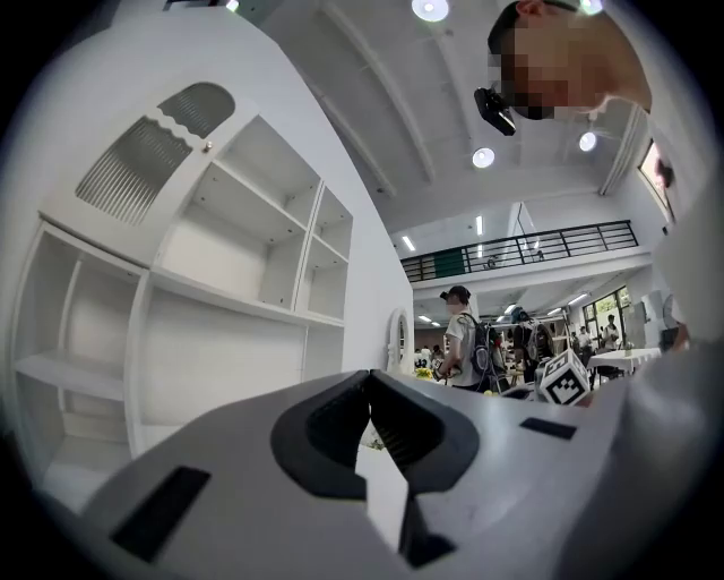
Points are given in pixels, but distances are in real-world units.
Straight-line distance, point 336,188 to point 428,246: 5.3m.
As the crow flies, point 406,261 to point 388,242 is 2.8m.
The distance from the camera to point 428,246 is 5.8m.
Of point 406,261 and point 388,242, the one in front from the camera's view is point 388,242.
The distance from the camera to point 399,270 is 2.3m.
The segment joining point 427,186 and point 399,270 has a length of 4.1m.
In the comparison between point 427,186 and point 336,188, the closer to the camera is point 336,188.
